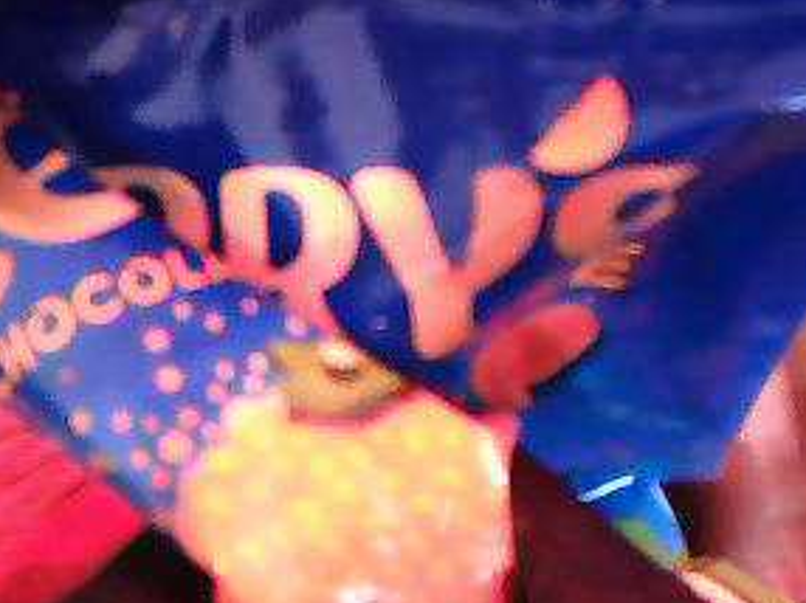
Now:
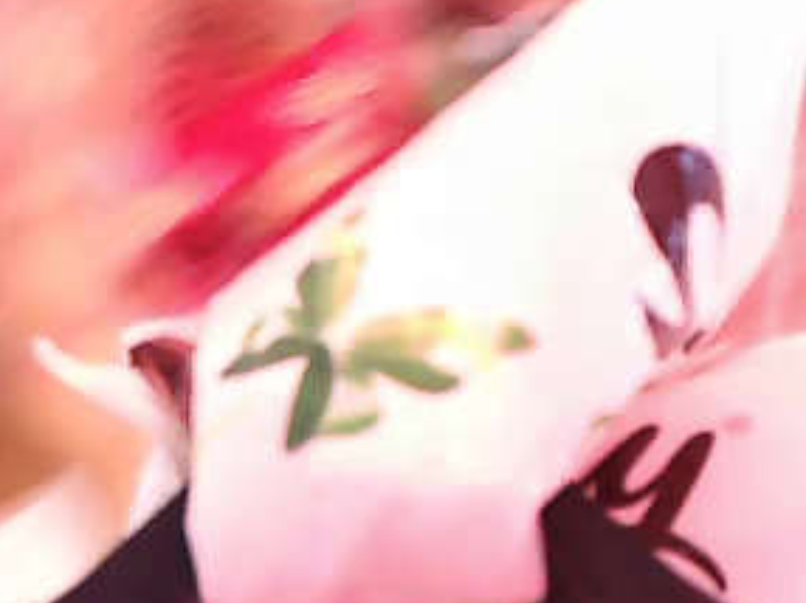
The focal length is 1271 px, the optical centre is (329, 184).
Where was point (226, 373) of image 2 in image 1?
moved
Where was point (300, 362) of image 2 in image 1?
out of view
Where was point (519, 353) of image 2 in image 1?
out of view
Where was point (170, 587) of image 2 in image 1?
on the gripper
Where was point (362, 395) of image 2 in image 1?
out of view
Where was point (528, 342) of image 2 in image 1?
out of view
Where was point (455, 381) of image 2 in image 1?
out of view
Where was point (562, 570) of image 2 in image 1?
on the gripper
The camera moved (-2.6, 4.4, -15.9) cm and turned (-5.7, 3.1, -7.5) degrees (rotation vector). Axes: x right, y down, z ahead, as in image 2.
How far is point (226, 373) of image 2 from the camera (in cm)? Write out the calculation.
In image 1: it moved, so can't triangulate
Depth by eye ≈ 11.1 cm
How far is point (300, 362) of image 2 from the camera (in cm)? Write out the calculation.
In image 1: out of view, so can't triangulate
Depth by eye ≈ 10.7 cm
